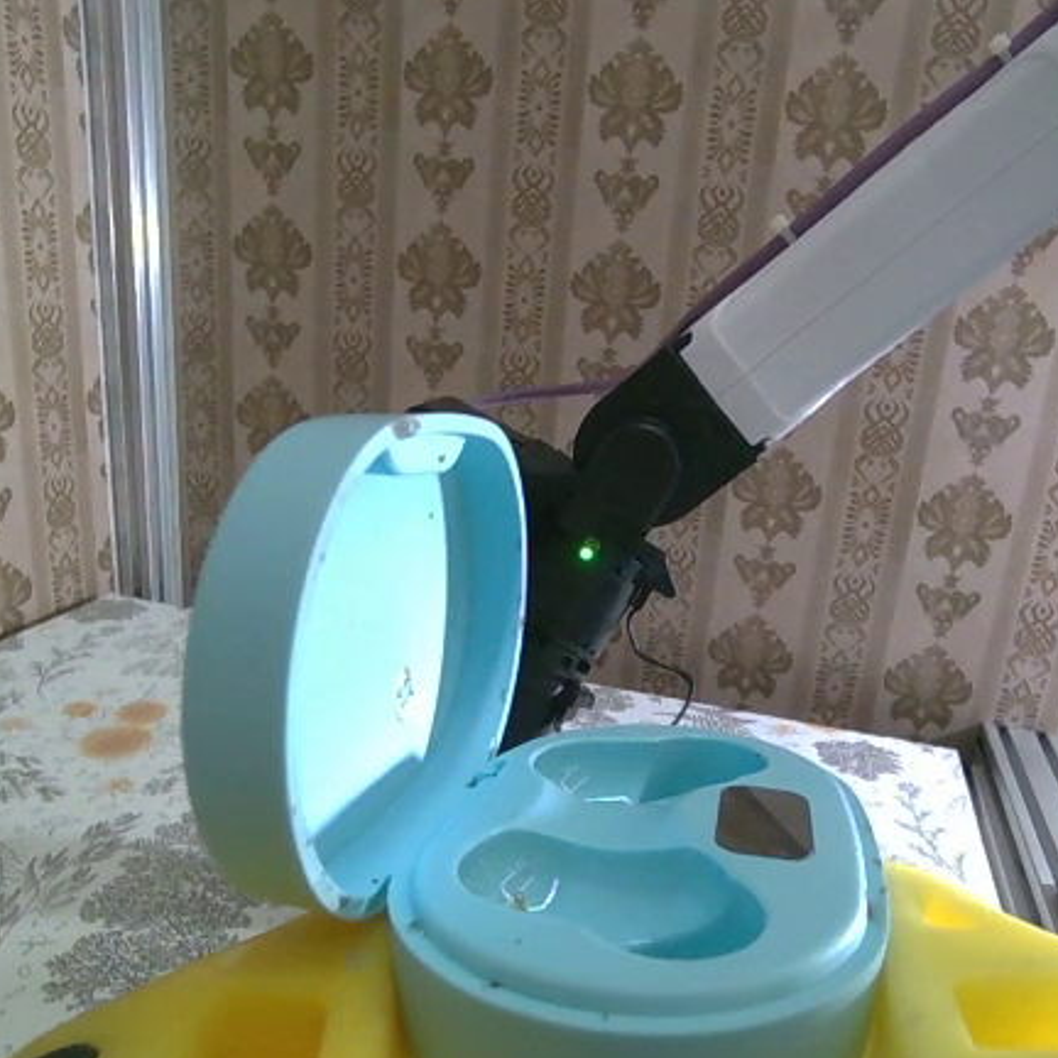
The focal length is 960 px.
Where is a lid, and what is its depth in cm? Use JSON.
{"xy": [361, 598], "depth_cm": 8.7}
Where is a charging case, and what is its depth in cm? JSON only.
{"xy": [637, 912], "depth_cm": 7.7}
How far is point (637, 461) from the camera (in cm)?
36.9
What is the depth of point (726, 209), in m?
0.68
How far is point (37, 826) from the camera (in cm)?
49.7
